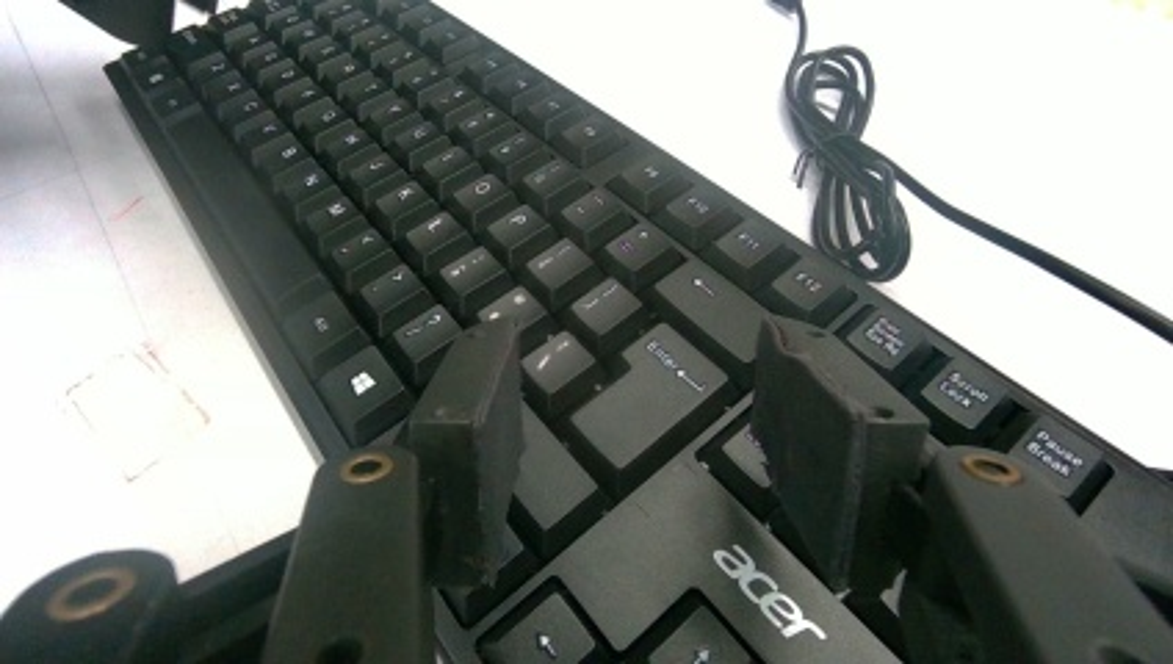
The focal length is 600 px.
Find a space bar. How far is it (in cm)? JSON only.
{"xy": [286, 278], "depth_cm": 16.6}
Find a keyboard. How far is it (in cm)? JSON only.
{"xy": [416, 195], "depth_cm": 17.9}
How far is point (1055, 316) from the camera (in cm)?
16.4
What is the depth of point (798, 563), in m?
0.114
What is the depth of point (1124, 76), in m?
0.232
